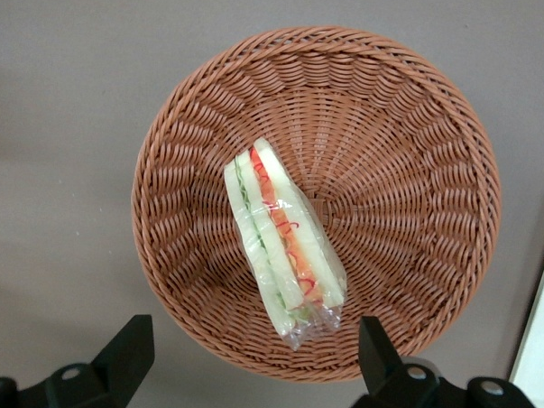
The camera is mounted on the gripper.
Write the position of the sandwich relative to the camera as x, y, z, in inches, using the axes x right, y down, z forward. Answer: (-0.1, 0.9, 9.3)
